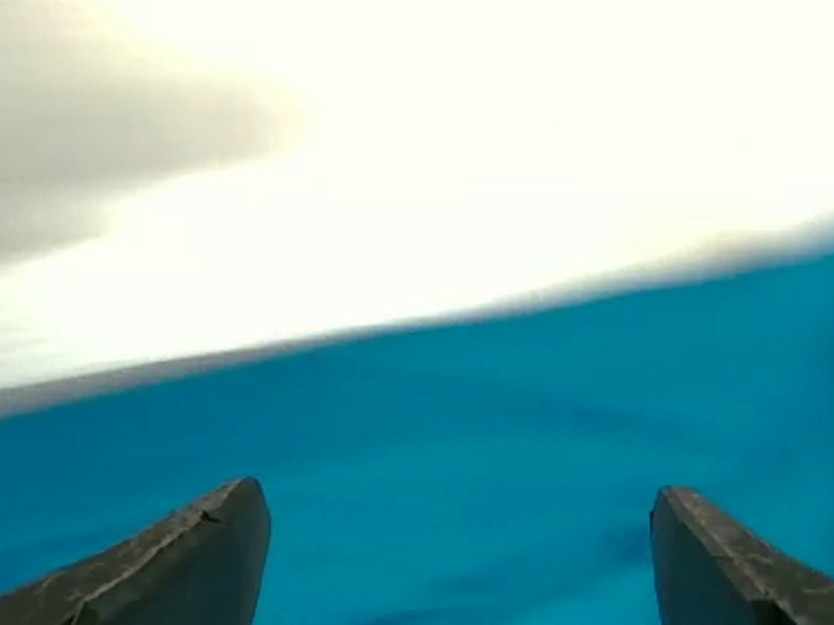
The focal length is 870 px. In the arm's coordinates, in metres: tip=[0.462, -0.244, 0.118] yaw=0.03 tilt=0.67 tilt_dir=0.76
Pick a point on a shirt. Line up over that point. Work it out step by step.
Shirt: pixel (526, 442)
Where the gripper would land: (282, 329)
Offset right in the picture: about 0.072 m
Offset up in the picture: about -0.052 m
Picture right, in the arm's axes = (cos(yaw), sin(yaw)) = (cos(0.03), sin(0.03)) = (1.000, 0.030)
Picture up, in the arm's axes = (-sin(yaw), cos(yaw)) = (-0.030, 1.000)
Move = offset right * picture right + offset up * picture up = 0.072 * (1.000, 0.030) + (-0.052) * (-0.030, 1.000) = (0.074, -0.050) m
Target = tip + move = (0.462, -0.244) + (0.074, -0.050) = (0.536, -0.294) m
Distance to move = sqrt(0.074^2 + (-0.050)^2) = 0.089 m
Lined up already (within 0.02 m)? 0.089 >= 0.02, so no
